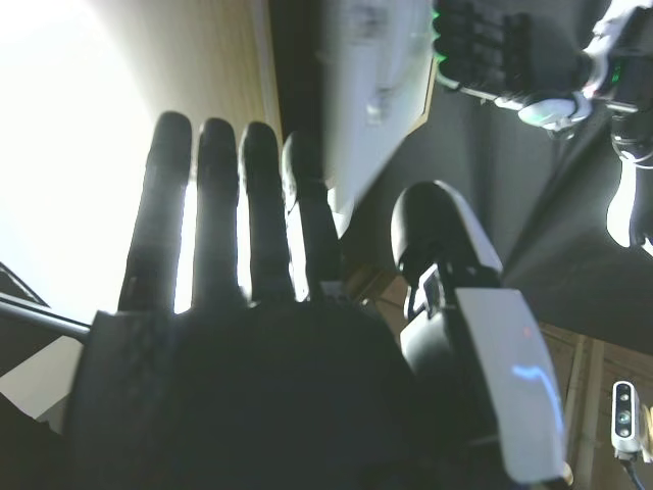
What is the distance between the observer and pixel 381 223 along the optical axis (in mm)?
1030

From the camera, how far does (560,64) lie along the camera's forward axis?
0.269 metres

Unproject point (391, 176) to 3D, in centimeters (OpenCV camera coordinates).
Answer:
(18.8, -25.9, 96.8)

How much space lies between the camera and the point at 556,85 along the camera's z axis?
0.272 metres

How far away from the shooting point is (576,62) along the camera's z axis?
0.274m

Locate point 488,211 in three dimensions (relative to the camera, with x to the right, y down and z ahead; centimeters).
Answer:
(43.0, -13.8, 86.5)

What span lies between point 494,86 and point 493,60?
20 mm

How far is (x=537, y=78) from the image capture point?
10.52 inches

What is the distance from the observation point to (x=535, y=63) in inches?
10.38

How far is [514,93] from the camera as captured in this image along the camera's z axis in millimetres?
272

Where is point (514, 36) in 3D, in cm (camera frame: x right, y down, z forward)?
(15.4, -18.7, 25.6)

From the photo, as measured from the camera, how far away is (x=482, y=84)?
26.6 cm

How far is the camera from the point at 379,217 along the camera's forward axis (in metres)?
1.028
